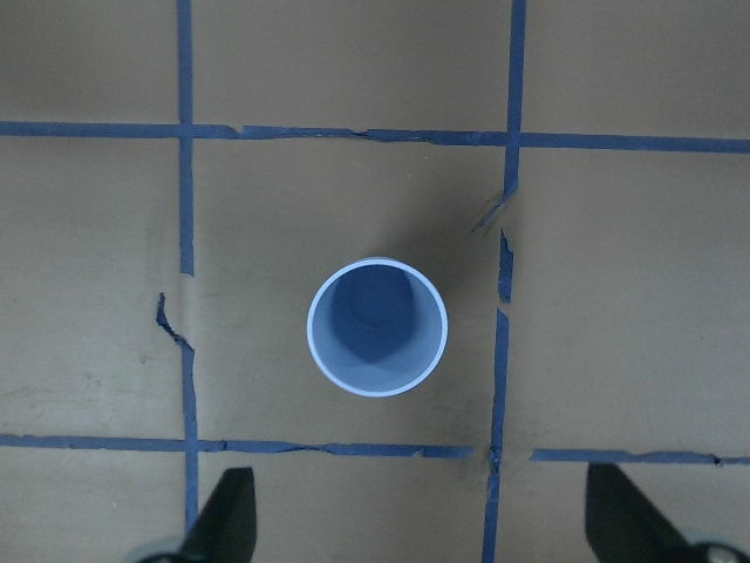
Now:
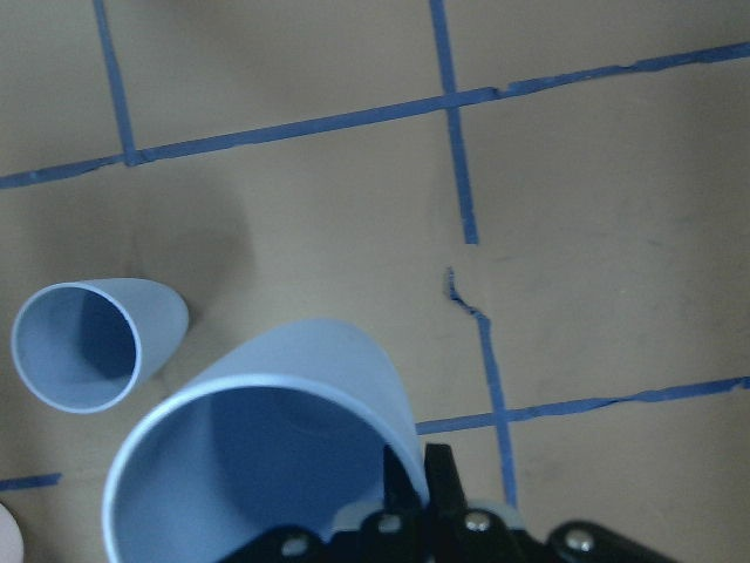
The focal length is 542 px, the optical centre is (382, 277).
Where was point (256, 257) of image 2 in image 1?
out of view
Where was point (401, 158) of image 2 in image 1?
[128, 177]
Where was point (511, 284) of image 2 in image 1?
[219, 320]
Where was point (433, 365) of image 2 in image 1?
[133, 383]
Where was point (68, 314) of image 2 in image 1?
out of view
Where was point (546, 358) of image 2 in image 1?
[243, 396]
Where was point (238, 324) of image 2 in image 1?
out of view
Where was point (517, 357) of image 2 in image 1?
[215, 390]
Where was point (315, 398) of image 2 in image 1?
out of view
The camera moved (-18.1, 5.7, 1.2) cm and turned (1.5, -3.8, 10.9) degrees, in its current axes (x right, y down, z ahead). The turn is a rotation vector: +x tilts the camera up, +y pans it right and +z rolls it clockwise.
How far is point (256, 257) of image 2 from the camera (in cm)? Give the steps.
Same point in image 1: out of view, so can't triangulate
Depth by eye: about 40.6 cm
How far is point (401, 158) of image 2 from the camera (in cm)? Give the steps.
Same point in image 1: (128, 177)
Lens distortion: small
Without the rotation = (128, 177) rotated by (-1.5, 3.8, -10.9) degrees = (159, 239)
Disparity in x = 159 - 401 = -242 px
Pixels from centre = 159 - 382 = -223 px
Depth = (focal length * move right - pixels from centre * move ahead) / disparity = (542 * (-18.1) - (-223) * 1.2) / (-242) = (-9810.2 - (-267.6)) / (-242) = -9542.6 / (-242) = 39.4 cm
